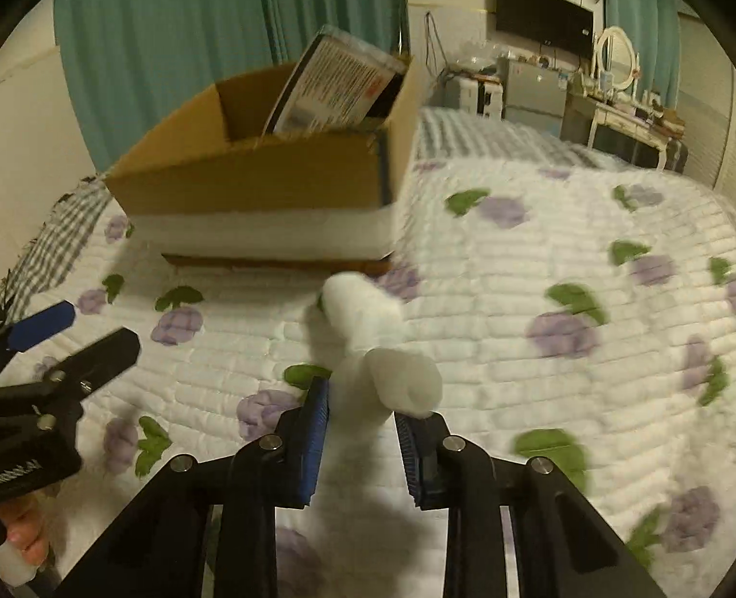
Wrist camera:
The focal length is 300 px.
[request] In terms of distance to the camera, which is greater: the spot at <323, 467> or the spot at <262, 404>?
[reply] The spot at <262, 404>.
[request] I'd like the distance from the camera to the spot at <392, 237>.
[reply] 18.3 centimetres.
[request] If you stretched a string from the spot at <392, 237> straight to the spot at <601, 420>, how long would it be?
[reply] 16.4 centimetres.
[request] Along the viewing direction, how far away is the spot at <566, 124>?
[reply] 141.7 centimetres.
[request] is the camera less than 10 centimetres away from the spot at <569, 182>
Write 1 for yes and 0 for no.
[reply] 0
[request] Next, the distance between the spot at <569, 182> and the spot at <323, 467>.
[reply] 32.8 centimetres.
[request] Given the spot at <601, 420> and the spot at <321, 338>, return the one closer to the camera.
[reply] The spot at <601, 420>.
